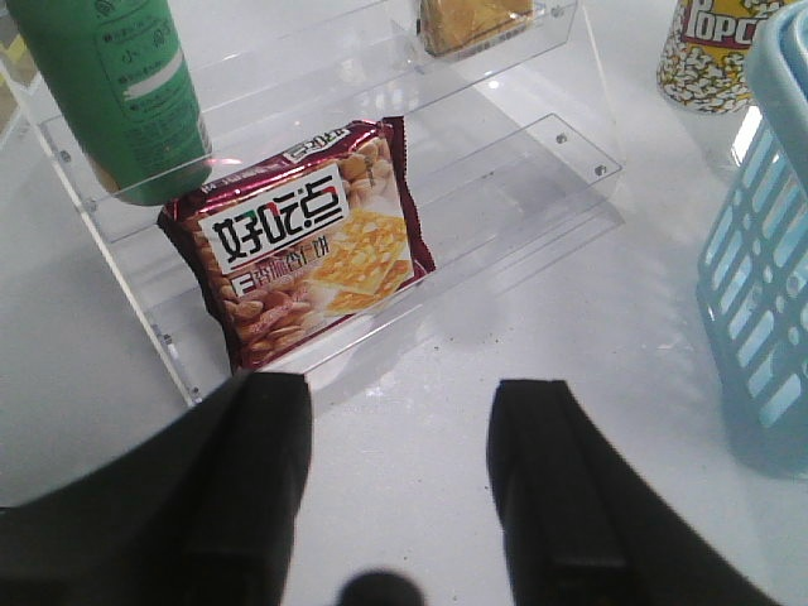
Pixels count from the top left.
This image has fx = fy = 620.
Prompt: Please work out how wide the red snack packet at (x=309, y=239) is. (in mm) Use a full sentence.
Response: The real width of the red snack packet at (x=309, y=239) is roughly 137mm.

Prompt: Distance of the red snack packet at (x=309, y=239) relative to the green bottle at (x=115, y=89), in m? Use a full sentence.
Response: The direct distance between the green bottle at (x=115, y=89) and the red snack packet at (x=309, y=239) works out to 0.122m.

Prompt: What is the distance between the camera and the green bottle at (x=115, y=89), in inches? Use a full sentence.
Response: In camera coordinates, the green bottle at (x=115, y=89) has a depth of 11.4in.

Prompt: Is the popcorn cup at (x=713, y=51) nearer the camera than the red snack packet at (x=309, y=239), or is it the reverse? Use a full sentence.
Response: Between the popcorn cup at (x=713, y=51) and the red snack packet at (x=309, y=239), the one closer to the camera is the red snack packet.

